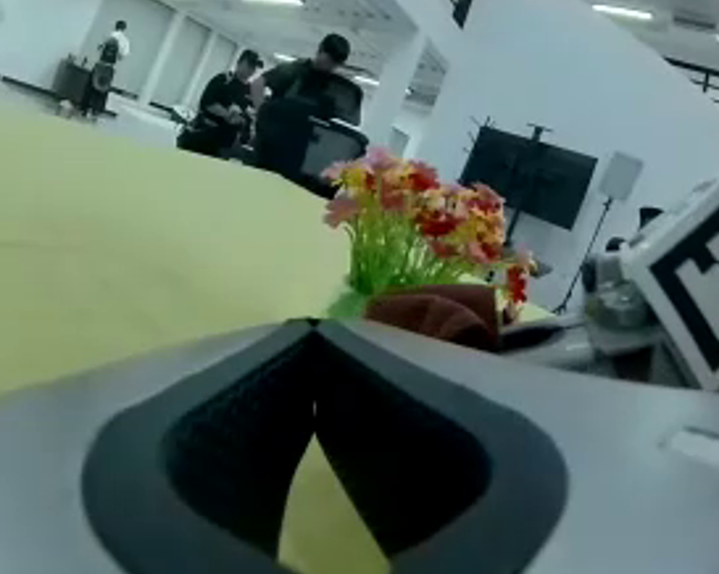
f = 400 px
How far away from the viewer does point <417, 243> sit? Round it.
roughly 31 centimetres
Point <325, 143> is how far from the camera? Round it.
roughly 161 centimetres
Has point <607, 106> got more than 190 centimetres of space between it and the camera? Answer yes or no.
yes
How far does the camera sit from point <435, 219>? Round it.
roughly 30 centimetres
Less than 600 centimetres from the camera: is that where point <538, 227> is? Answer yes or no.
yes
